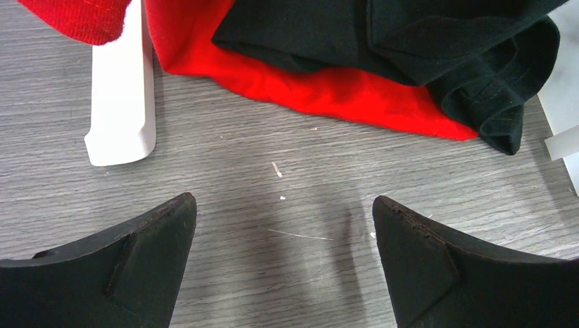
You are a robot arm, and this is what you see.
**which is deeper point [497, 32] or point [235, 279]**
Point [235, 279] is more distant.

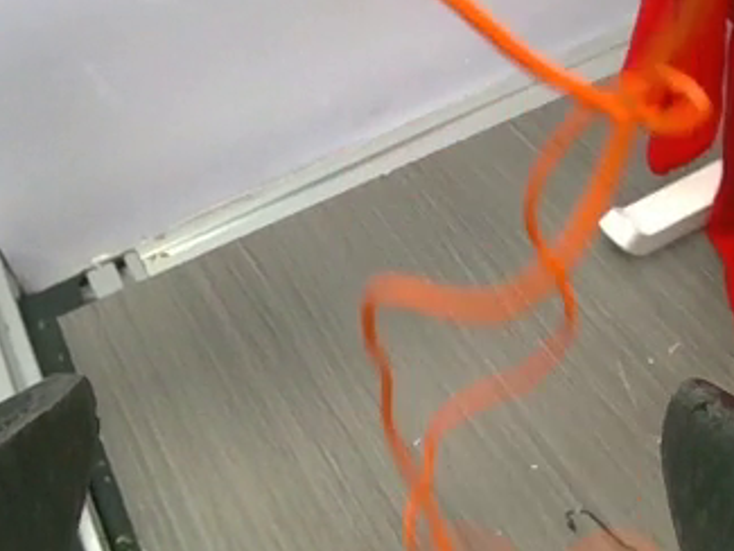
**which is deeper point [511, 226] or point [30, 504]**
Point [511, 226] is more distant.

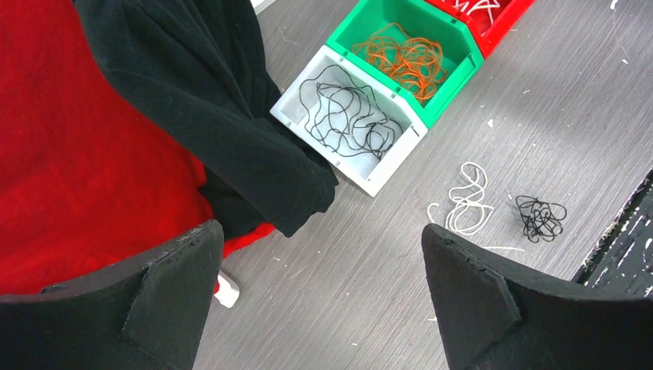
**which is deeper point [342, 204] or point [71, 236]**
Point [342, 204] is more distant.

